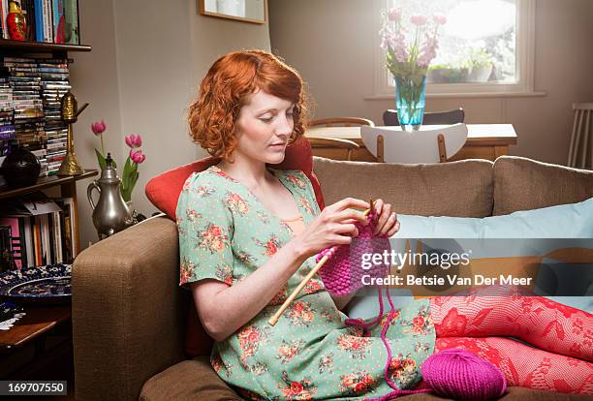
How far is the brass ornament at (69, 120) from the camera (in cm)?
272.9
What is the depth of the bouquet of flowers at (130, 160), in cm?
317.2
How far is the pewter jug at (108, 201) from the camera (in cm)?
275.8
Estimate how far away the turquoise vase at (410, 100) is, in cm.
354.3
